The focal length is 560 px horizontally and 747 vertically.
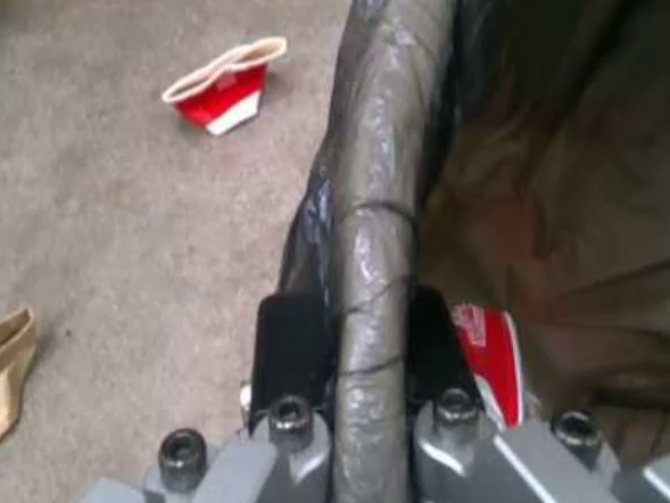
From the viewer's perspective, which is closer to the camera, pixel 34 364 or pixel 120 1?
pixel 34 364

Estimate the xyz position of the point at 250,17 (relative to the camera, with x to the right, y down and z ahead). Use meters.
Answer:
(-0.129, -0.267, 0.845)

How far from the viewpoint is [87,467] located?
488 millimetres

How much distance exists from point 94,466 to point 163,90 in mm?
409

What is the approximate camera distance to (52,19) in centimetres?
82.2

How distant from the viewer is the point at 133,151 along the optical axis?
68.8 cm

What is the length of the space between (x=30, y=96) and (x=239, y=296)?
1.308ft

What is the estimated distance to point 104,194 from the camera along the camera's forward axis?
0.649 m

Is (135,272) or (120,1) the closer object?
(135,272)

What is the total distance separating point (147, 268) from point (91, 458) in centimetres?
16.7

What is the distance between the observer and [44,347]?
0.543 meters

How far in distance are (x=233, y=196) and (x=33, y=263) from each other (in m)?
0.230

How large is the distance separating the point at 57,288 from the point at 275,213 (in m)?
0.248

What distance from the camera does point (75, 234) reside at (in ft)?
2.025

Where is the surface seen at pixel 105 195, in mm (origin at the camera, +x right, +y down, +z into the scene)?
(-276, -50, 649)

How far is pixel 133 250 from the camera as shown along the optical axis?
60.8 cm

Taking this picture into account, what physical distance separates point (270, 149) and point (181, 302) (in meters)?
0.196

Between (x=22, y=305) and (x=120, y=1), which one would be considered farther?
(x=120, y=1)

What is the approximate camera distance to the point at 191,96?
0.712m

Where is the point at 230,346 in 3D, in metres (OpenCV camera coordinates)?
(-0.106, 0.072, 0.554)

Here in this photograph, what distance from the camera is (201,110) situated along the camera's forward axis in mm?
715
